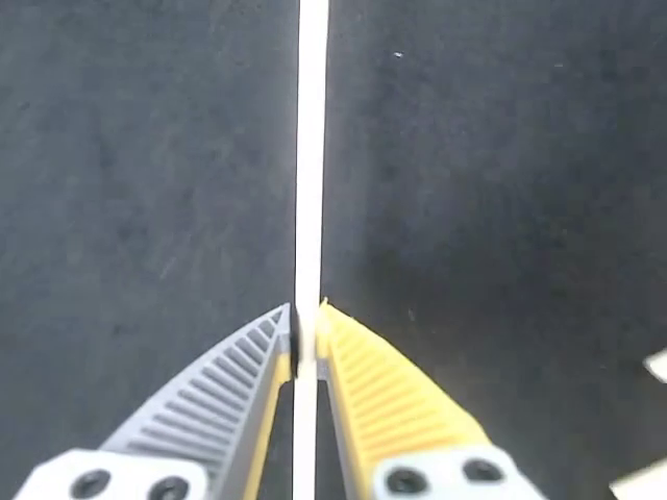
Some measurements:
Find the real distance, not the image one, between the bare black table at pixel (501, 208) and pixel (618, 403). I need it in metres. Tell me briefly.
Best guess: 0.090 meters.
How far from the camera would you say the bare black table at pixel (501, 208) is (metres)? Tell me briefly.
It's about 0.158 meters away.
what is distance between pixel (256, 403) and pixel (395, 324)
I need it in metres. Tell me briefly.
About 0.083 meters, straight-line.
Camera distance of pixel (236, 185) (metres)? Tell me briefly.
Estimated at 0.157 meters.
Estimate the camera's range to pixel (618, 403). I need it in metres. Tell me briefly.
Maybe 0.178 meters.
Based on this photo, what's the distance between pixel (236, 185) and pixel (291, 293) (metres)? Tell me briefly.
Roughly 0.042 meters in a straight line.
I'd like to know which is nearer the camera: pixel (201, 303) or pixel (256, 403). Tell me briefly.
Pixel (256, 403) is the nearer one.
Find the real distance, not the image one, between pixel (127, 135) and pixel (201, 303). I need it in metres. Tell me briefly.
It comes to 0.062 meters.
